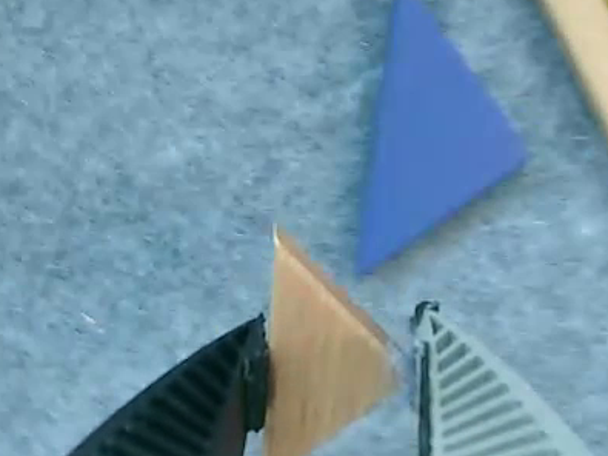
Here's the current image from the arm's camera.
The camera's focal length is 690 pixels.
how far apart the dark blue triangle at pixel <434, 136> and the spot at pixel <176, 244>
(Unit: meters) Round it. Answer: approx. 0.07 m
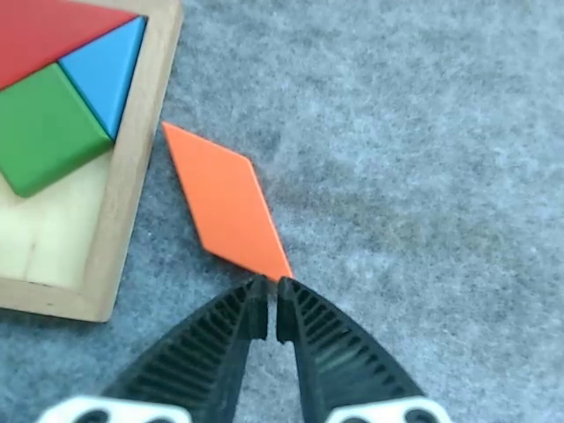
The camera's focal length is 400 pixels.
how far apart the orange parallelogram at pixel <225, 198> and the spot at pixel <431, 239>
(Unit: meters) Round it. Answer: approx. 0.08 m
